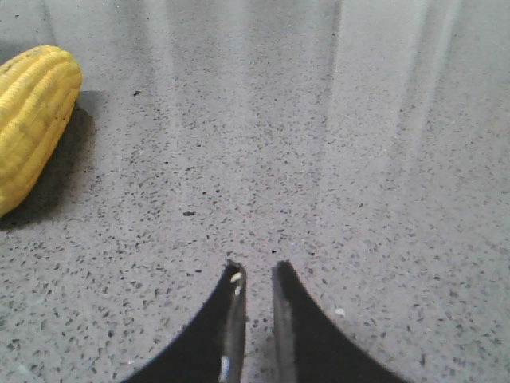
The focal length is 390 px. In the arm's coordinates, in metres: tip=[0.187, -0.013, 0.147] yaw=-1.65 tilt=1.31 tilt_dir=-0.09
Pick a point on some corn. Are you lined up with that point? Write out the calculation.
Corn: at (31, 120)
Where the gripper would land if it went straight down: (258, 358)
Offset right in the picture ≈ -0.114 m
Offset up in the picture ≈ 0.105 m
Picture right, in the arm's axes = (cos(yaw), sin(yaw)) = (cos(-1.65), sin(-1.65)) = (-0.079, -0.997)
Picture up, in the arm's axes = (-sin(yaw), cos(yaw)) = (0.997, -0.079)
Move = offset right × picture right + offset up × picture up = -0.114 × (-0.079, -0.997) + 0.105 × (0.997, -0.079) = (0.114, 0.105) m
Target = tip + move = (0.187, -0.013) + (0.114, 0.105) = (0.301, 0.092) m
Length of the move = √(0.114² + 0.105²) = 0.155 m
Lined up (within 0.02 m)? 0.155 ≥ 0.02, so no
